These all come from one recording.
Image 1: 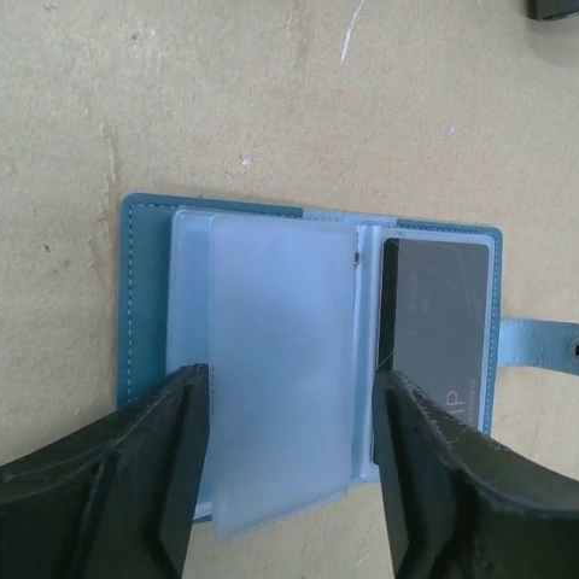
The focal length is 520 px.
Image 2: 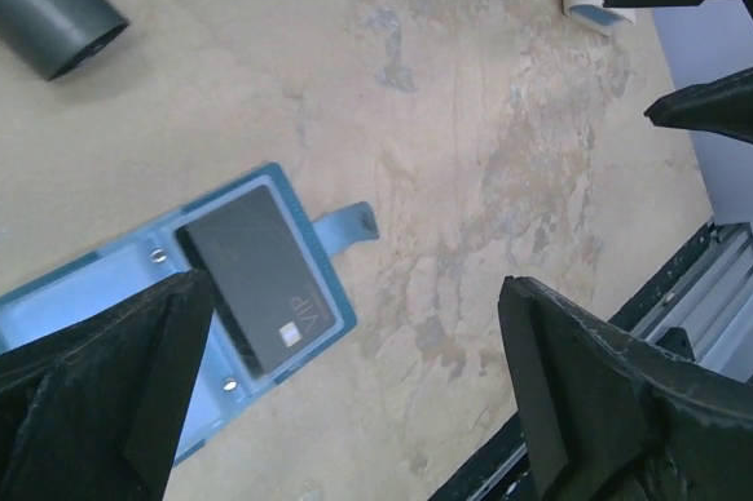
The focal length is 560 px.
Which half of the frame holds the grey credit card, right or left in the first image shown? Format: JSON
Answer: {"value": "right"}
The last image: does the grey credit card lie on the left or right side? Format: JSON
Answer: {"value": "left"}
